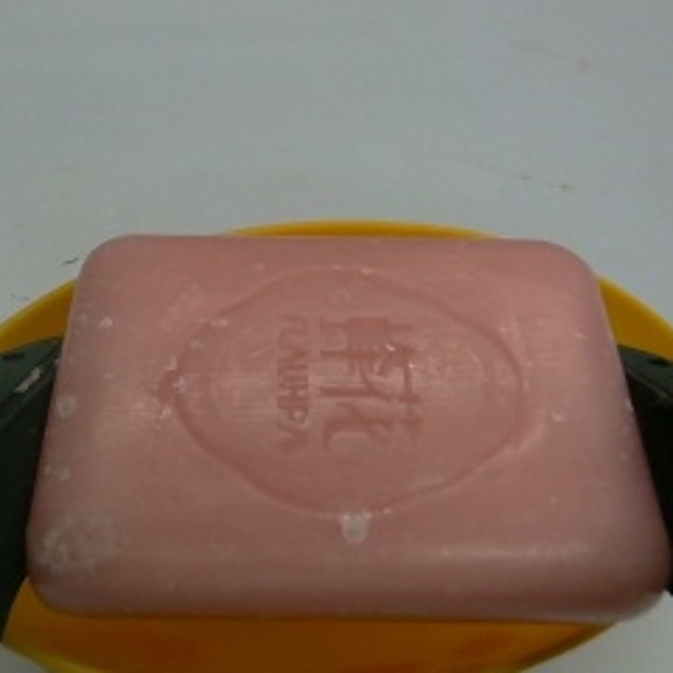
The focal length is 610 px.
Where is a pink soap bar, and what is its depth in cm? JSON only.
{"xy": [343, 447], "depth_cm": 6.5}
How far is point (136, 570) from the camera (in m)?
0.061
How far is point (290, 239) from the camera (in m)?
0.079
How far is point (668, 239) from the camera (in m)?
0.192
